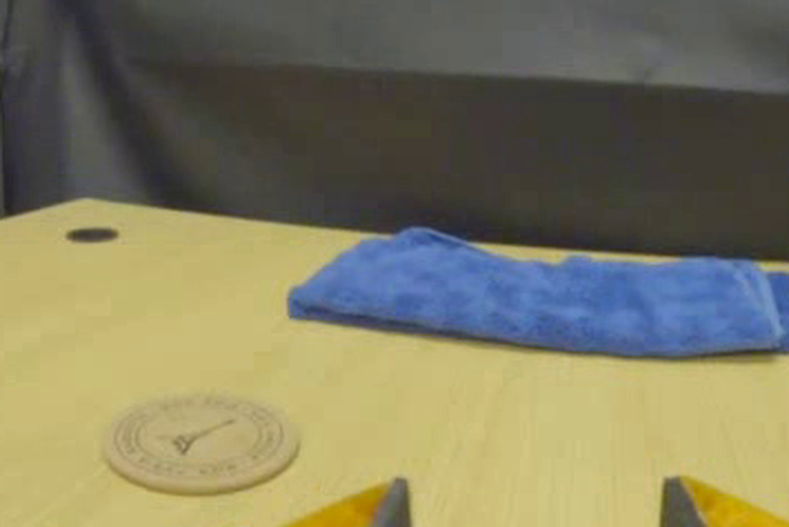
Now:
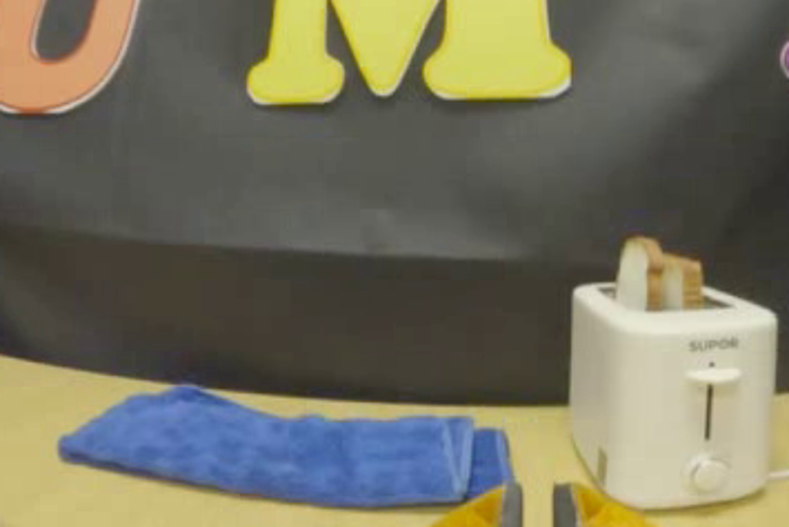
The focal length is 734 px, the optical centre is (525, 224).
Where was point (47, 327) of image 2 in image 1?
[238, 178]
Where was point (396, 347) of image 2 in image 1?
[652, 193]
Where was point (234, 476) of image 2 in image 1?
[519, 324]
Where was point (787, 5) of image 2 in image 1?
out of view
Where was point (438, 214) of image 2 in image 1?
[710, 51]
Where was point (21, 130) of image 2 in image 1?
out of view
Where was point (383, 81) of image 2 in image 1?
out of view
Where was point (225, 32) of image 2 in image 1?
out of view
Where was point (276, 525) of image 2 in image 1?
[583, 366]
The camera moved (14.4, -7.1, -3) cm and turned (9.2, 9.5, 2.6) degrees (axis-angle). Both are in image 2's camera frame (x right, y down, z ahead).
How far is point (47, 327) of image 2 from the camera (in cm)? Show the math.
Same point in image 1: (238, 178)
Lens distortion: too large to triangulate
Depth by eye: about 81.1 cm
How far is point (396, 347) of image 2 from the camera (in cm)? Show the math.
Same point in image 1: (652, 193)
Lens distortion: too large to triangulate
Depth by eye: about 76.9 cm
